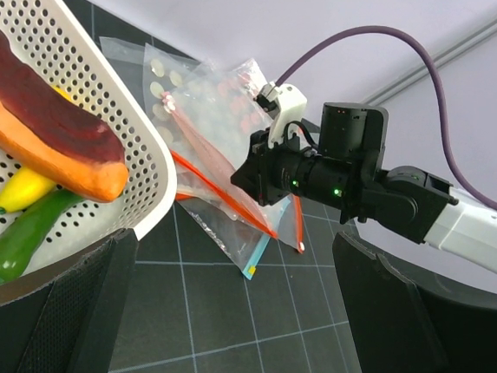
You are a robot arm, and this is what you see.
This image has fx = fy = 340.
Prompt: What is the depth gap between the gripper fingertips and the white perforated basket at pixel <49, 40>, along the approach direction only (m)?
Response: About 0.279 meters.

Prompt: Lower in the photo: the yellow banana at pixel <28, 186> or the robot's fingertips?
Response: The robot's fingertips.

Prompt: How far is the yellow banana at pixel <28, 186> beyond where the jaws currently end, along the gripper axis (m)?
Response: About 0.119 meters.

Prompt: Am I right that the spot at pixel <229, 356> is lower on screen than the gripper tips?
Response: Yes.

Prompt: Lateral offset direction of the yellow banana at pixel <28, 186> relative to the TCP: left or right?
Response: Left.

